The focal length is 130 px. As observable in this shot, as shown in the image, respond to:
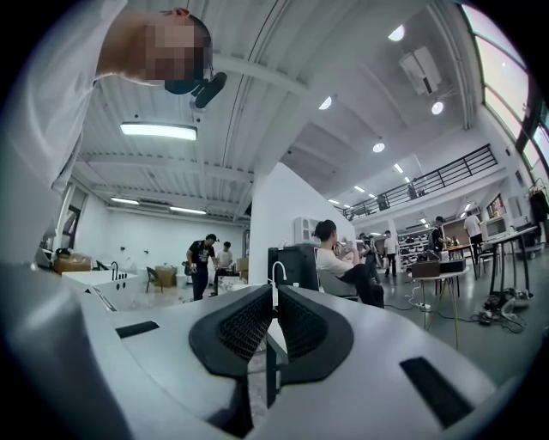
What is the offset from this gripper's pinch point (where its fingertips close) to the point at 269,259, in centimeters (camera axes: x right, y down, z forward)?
(-9.2, 56.1, 184.8)

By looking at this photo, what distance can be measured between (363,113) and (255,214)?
567.0 centimetres

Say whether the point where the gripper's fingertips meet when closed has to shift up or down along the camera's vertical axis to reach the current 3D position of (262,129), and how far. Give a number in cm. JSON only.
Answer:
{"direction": "up", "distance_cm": 134.0}

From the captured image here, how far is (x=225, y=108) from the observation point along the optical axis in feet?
4.119

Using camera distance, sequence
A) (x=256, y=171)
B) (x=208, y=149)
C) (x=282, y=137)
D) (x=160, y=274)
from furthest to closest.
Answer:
(x=160, y=274) → (x=256, y=171) → (x=208, y=149) → (x=282, y=137)

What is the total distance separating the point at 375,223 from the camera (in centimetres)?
496.3

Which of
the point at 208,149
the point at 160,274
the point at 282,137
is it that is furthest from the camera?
the point at 160,274

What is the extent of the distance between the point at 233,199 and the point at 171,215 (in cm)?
251.5

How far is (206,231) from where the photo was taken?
4.384 metres

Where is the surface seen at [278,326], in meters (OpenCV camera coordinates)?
(0.011, 0.565, 0.580)

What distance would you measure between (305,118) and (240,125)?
89.6cm

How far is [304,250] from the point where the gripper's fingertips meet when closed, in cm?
159.1

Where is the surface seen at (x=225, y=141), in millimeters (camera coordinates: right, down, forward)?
(-794, -1228, 1759)

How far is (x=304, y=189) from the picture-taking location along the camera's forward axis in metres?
3.710

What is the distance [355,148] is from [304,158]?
8.604ft

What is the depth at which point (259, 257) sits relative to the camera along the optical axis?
6.081ft

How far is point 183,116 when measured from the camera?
1.229 metres

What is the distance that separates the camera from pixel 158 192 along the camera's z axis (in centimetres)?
302.8

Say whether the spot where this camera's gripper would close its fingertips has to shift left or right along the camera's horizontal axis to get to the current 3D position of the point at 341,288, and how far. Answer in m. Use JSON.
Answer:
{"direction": "right", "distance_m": 0.578}

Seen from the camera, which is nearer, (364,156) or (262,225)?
(262,225)

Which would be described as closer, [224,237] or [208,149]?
[208,149]

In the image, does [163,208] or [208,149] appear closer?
[208,149]

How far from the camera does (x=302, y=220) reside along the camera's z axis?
10.097 ft

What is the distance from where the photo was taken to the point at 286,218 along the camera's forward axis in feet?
10.246

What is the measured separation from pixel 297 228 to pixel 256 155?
186.6 centimetres

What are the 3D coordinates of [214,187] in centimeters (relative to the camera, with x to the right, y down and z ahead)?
(-158.7, -83.1, 307.2)

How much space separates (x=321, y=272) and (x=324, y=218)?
287.0 centimetres
